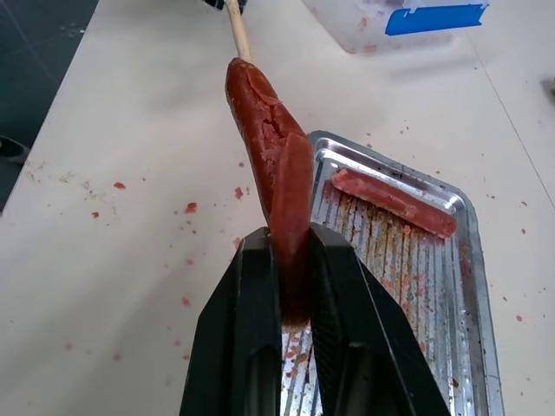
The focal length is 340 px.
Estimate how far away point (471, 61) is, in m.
0.39
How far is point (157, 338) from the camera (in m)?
0.16
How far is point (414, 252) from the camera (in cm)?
22.3
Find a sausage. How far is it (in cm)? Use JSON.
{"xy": [359, 185], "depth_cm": 22.2}
